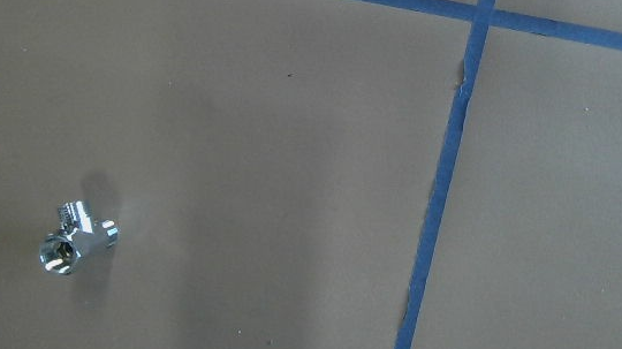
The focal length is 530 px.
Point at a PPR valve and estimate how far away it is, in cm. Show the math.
Location: (83, 236)
Edge pixels: (39, 257), (95, 220)
Size in the image = sqrt((95 - 39)^2 + (257 - 220)^2) = 67 px
Actual size: about 3.9 cm
Distance from the camera = focal length * actual size / size in the image = 530 * 3.9 / 67 = 30.9 cm
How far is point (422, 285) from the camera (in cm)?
34.1
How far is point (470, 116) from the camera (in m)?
0.332
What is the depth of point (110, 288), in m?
0.368
